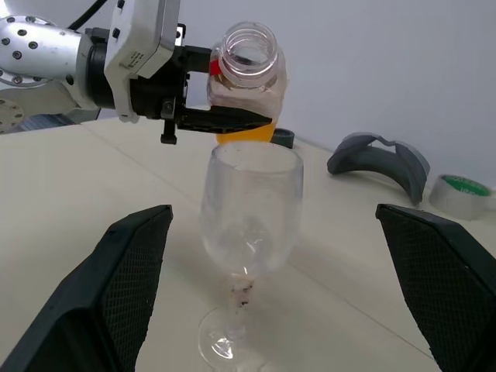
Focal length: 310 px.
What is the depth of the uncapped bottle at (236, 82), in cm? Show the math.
Actual span ≈ 5.7 cm
Edge pixels: (208, 82), (286, 82)
Apparent span = 286 - 208 = 78 px
Depth = focal length × actual span / apparent span = 310 × 5.7 / 78 = 22.7 cm
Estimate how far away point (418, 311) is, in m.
0.079
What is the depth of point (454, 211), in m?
0.491
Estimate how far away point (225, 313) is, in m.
0.284
